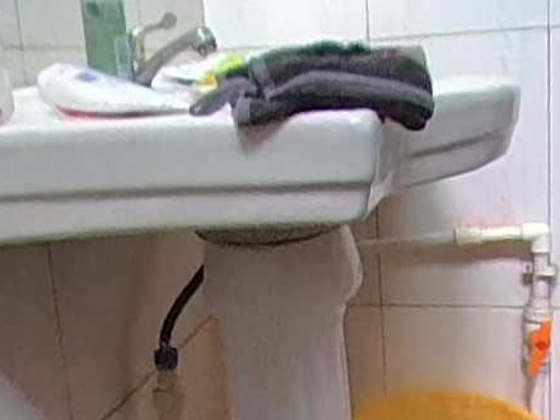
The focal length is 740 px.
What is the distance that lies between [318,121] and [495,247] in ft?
2.22

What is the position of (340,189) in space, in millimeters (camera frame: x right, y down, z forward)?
(34, -12, 407)

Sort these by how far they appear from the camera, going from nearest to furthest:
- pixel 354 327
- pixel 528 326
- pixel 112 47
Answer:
pixel 112 47, pixel 528 326, pixel 354 327

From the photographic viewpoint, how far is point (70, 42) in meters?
0.68

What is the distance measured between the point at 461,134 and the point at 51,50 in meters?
0.38

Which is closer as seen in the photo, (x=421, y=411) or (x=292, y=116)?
(x=292, y=116)

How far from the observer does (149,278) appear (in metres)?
0.80

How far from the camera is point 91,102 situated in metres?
0.51

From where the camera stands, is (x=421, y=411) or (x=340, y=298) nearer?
(x=340, y=298)

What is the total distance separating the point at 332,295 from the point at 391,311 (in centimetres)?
38.1

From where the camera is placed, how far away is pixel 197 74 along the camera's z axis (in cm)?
89.4

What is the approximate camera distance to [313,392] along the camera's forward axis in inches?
29.33

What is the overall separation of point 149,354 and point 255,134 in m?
0.51

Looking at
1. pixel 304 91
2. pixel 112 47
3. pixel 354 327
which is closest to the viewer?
pixel 304 91

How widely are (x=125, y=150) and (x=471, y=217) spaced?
0.59m

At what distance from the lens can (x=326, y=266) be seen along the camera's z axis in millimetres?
708

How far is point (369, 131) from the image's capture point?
0.42 metres

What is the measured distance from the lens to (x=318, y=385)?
74.8cm

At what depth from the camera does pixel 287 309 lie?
70.6 centimetres

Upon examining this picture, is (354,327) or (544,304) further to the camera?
(354,327)

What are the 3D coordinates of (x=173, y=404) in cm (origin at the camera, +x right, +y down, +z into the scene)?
(-12.8, 23.3, 89.2)

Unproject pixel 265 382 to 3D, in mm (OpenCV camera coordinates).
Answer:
(-14, 168, 716)

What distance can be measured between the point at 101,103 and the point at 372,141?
0.20 metres
